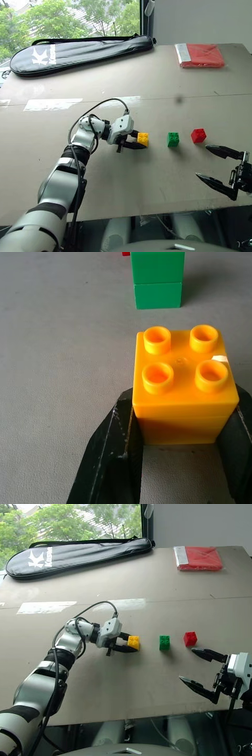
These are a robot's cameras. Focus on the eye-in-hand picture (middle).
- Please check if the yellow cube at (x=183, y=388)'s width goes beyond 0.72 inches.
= Yes.
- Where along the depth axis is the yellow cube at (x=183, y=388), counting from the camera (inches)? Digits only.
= 2.7
